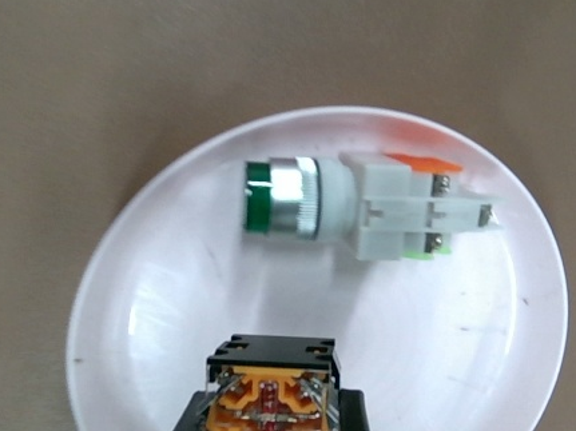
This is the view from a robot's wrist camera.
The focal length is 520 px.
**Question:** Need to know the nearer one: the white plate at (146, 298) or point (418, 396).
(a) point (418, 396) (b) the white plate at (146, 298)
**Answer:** b

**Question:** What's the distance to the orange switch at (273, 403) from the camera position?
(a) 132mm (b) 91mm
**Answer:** a

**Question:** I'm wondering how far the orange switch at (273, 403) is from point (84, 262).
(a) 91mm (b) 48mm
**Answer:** a

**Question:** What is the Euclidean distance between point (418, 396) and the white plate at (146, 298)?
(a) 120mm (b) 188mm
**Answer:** a

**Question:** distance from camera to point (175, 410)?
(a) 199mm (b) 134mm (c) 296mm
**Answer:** a

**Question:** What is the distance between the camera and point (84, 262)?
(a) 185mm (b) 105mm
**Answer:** a

